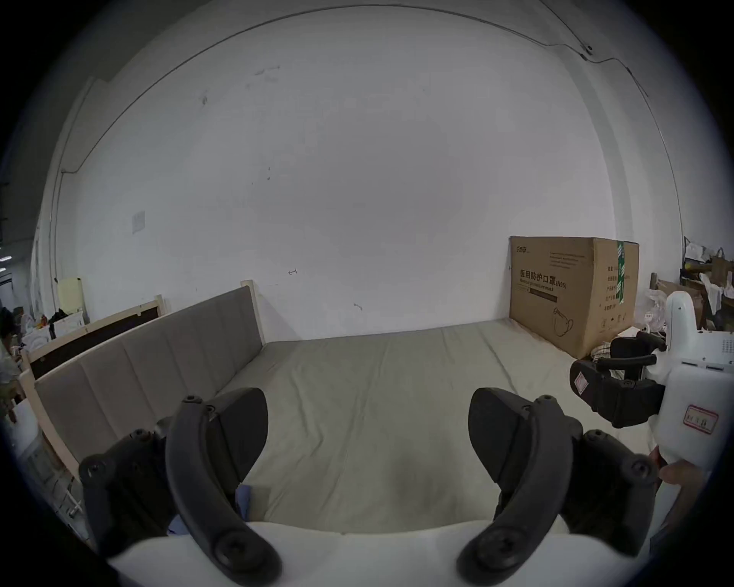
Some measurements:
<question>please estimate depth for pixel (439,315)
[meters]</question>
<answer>1.167 m</answer>
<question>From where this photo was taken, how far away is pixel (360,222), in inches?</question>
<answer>42.1 in</answer>
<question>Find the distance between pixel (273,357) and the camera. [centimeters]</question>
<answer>98.5 cm</answer>
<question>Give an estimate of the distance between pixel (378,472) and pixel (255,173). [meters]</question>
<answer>1.413 m</answer>
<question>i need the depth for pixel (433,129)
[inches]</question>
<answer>37.2 in</answer>
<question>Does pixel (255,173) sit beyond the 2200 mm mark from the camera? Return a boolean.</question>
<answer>false</answer>
